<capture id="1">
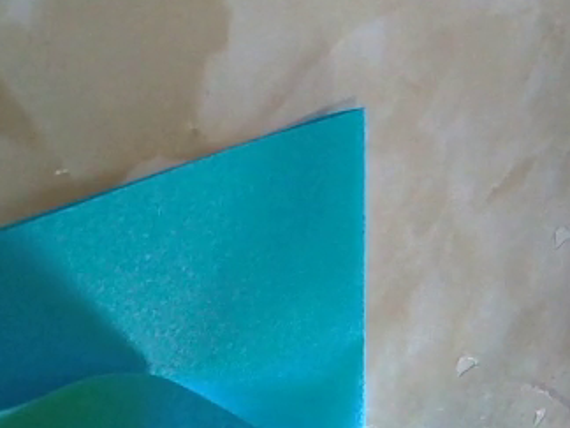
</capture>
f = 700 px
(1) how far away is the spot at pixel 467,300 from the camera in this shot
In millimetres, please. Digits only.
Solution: 162
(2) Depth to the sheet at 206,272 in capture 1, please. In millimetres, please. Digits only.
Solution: 90
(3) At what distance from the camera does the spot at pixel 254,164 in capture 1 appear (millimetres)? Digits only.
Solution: 92
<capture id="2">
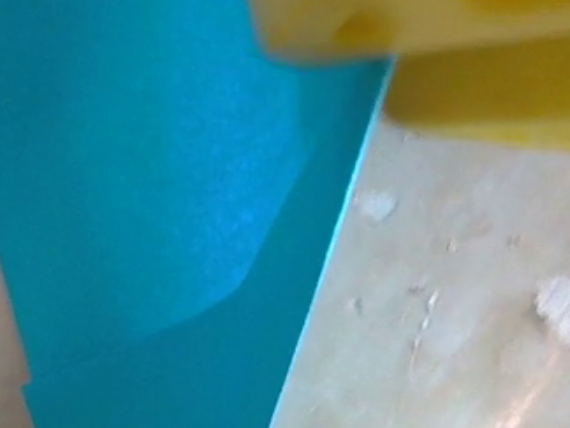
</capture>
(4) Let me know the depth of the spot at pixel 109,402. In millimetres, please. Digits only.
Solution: 118
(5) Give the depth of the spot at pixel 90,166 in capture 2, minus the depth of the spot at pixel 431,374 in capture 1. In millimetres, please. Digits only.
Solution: -33
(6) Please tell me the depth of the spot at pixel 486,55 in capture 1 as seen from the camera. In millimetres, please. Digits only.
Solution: 135
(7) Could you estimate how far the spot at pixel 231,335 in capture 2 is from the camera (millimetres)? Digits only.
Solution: 123
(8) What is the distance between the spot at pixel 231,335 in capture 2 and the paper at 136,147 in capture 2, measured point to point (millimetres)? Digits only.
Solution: 39
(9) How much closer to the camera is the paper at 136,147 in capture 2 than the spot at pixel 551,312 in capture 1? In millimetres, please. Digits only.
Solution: 84
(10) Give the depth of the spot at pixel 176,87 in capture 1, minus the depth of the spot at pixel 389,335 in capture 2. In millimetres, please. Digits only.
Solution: -51
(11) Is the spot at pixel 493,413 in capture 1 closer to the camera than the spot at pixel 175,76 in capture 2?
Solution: No
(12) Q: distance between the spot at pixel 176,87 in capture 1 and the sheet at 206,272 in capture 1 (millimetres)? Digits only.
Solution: 25
